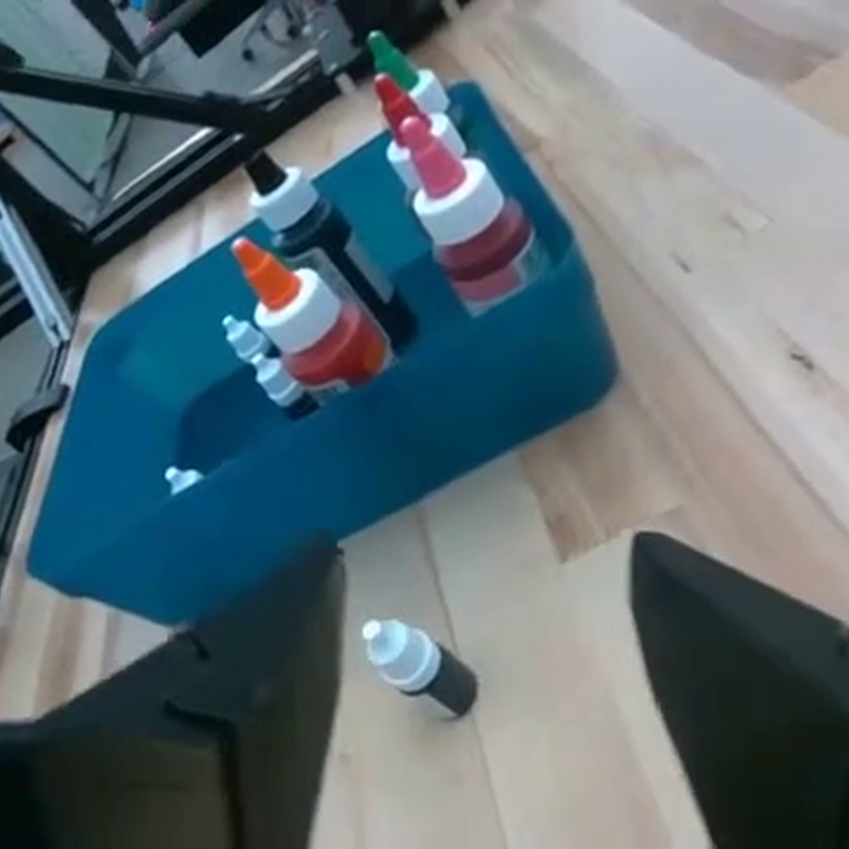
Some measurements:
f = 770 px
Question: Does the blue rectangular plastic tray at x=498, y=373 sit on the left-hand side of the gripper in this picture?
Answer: No

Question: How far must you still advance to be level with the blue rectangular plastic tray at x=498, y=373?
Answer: Estimated 6.2 in.

